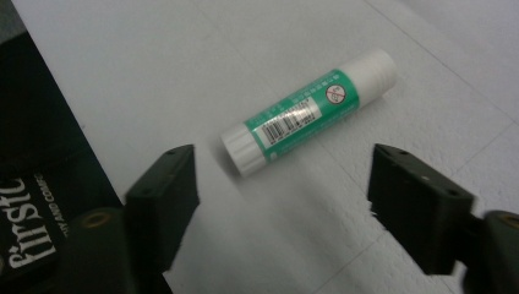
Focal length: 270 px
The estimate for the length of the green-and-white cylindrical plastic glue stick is 4 in.
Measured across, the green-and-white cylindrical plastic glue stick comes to 1 in.
